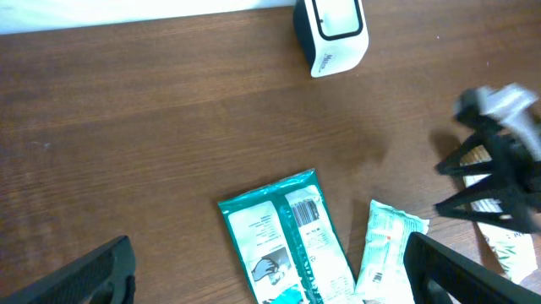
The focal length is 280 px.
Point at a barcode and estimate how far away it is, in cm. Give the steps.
Pixel: (305, 209)
Edge pixels: (301, 202), (309, 222)
Size in the image = √((309 - 301)² + (222 - 202)²) = 22 px
Real size ≈ 2.9 cm
Distance from the camera = focal length × real size / size in the image = 280 × 2.9 / 22 = 36.9 cm
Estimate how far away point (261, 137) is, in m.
0.402
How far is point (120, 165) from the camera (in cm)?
35.6
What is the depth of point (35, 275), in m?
0.309
